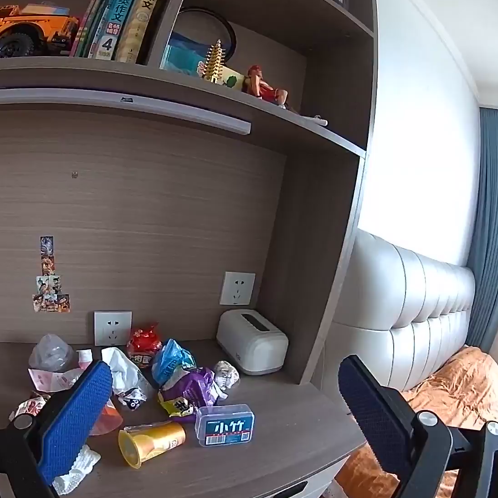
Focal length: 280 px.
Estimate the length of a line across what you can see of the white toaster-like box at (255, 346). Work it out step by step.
True size ≈ 18.4 cm
Endpoints: (220, 318), (281, 367)
Size in the image = √((281 − 220)² + (367 − 318)²) = 78 px
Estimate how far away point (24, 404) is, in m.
0.293
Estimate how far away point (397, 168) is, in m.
0.889
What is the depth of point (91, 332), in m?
0.566
